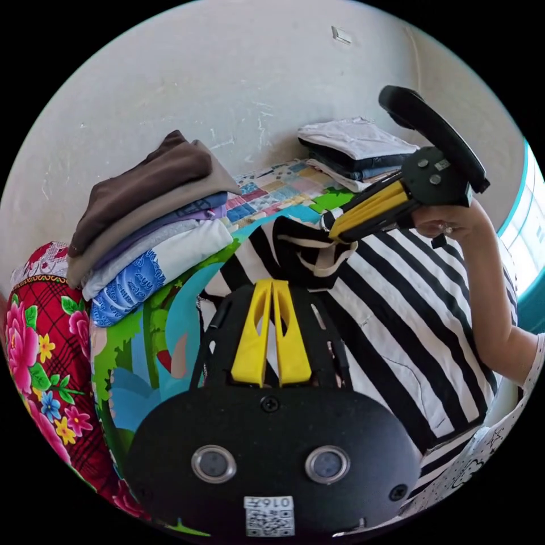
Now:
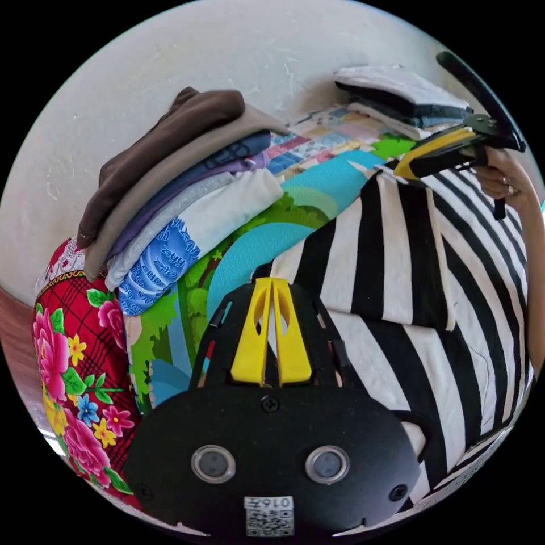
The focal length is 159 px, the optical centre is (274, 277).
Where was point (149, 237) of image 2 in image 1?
[127, 261]
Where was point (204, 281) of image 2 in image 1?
[165, 303]
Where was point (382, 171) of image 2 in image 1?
[316, 223]
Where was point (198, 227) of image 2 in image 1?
[166, 260]
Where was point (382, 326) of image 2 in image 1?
hidden
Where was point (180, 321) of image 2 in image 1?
[142, 335]
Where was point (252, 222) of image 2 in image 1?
[208, 261]
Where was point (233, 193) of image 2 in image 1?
[195, 237]
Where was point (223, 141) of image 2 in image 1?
[192, 197]
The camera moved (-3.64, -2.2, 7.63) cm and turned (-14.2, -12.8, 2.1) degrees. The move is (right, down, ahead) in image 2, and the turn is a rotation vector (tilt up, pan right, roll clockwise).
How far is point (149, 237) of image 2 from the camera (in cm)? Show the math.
Same point in image 1: (127, 261)
Lens distortion: too large to triangulate
Estimated depth ≈ 21.5 cm
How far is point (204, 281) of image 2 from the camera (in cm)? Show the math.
Same point in image 1: (165, 303)
Lens distortion: too large to triangulate
Estimated depth ≈ 26.7 cm
